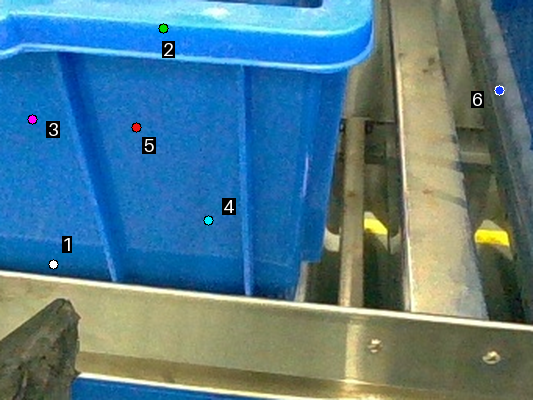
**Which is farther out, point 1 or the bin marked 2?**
point 1

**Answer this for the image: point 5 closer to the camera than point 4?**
yes

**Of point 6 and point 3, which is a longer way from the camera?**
point 6

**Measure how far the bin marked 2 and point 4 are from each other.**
0.107 m

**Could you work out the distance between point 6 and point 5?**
0.308 m

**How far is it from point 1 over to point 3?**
0.101 m

